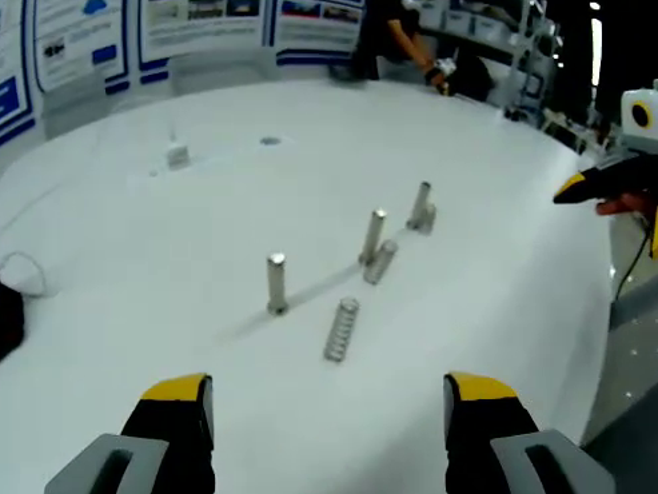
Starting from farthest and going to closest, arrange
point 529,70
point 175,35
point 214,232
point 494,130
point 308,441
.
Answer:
point 529,70, point 175,35, point 494,130, point 214,232, point 308,441

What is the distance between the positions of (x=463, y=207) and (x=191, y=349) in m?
0.378

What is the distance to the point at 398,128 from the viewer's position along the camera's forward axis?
2.018 ft

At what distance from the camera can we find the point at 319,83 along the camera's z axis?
987mm

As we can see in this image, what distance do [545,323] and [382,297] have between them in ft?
0.616

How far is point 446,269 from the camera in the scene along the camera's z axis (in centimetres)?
27.7

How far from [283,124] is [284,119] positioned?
0.038 m

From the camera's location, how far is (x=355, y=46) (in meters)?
2.209

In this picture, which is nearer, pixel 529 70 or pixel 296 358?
pixel 296 358

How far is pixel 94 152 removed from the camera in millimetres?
423

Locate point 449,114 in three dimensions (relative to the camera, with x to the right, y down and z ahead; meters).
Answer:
(0.433, -0.475, 0.874)

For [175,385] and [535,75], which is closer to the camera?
[175,385]

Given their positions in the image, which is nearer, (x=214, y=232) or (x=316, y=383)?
(x=316, y=383)

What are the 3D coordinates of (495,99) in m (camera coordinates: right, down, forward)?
(1.391, -1.218, 1.824)

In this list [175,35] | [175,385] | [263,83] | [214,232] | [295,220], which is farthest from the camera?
[175,35]

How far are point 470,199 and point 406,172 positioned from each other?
11.1cm

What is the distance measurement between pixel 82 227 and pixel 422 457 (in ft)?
1.404

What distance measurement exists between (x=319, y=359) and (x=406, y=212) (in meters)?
0.221

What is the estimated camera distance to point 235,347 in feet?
0.629

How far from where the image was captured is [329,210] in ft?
1.085

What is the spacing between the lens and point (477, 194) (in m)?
0.414

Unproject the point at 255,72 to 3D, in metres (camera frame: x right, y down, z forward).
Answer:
(-0.275, -0.660, 0.903)

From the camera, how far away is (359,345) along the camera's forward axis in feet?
0.675
